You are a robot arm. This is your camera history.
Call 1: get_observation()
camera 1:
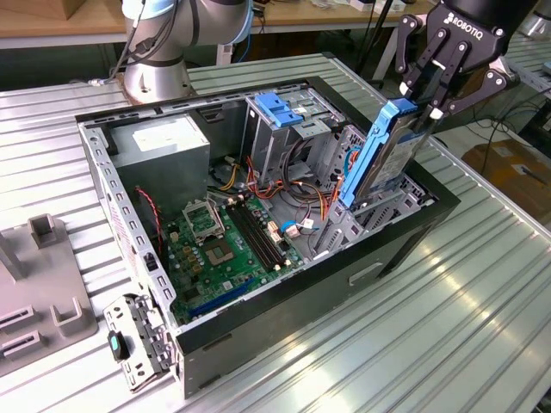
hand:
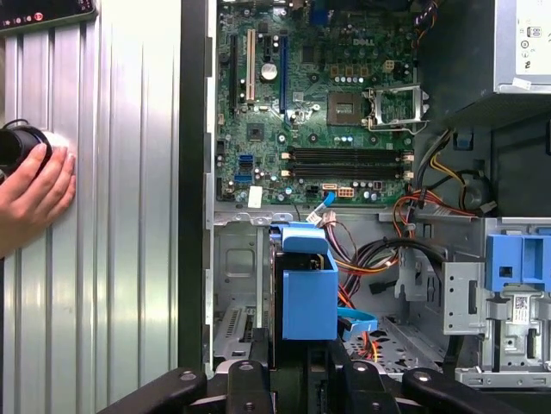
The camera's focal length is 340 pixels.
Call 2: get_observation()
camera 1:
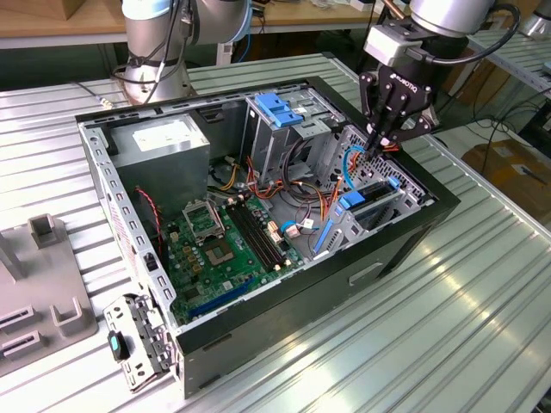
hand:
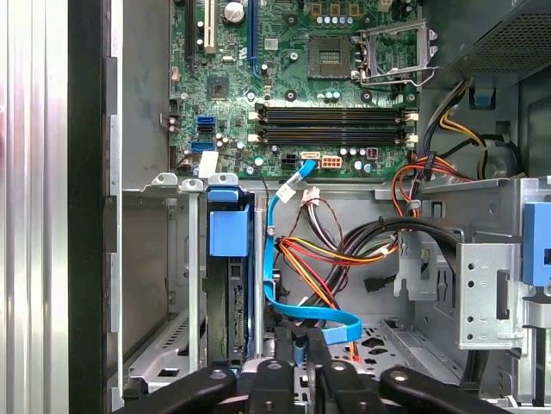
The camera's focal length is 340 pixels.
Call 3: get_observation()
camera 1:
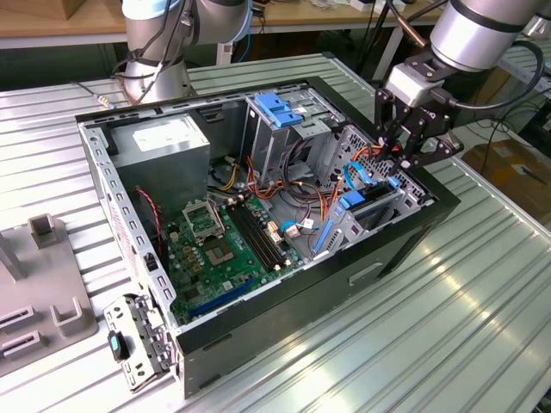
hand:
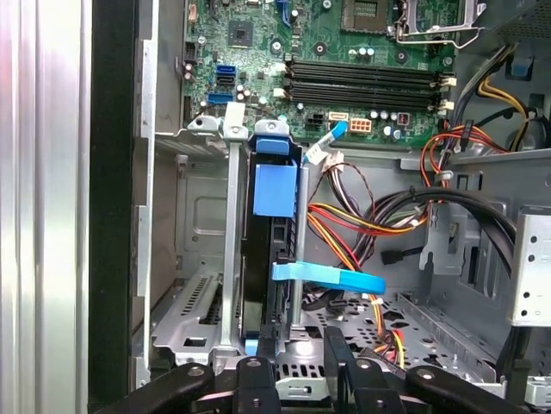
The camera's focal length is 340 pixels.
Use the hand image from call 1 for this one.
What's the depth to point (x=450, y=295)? 11.0 inches
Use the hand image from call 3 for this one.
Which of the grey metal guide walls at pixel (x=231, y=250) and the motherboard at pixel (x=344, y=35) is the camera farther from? the motherboard
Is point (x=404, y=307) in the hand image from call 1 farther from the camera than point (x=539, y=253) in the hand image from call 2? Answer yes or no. yes
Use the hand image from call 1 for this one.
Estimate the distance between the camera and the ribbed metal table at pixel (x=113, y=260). 17.2 inches
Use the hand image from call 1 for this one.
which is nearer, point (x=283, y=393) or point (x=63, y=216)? point (x=283, y=393)
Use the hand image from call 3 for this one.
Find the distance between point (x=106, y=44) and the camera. 5.8 inches
